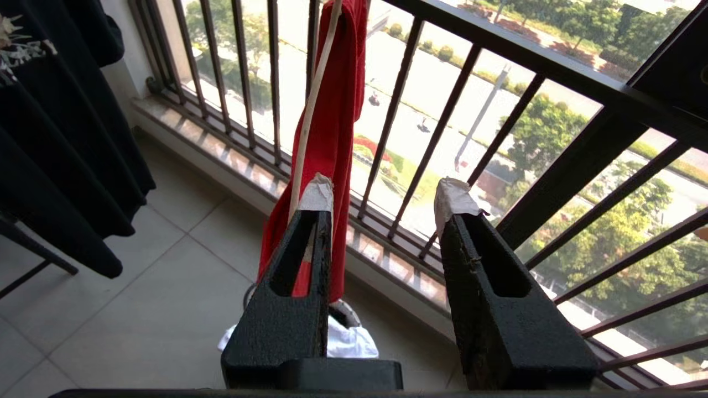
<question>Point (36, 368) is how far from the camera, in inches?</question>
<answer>47.8 in</answer>
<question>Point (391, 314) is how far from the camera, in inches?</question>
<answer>53.9 in</answer>
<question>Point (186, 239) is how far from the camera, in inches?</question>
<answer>59.1 in</answer>
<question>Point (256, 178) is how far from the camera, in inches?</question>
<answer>53.8 in</answer>
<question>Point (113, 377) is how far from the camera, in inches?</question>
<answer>47.6 in</answer>
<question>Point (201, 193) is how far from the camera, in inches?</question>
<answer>63.9 in</answer>
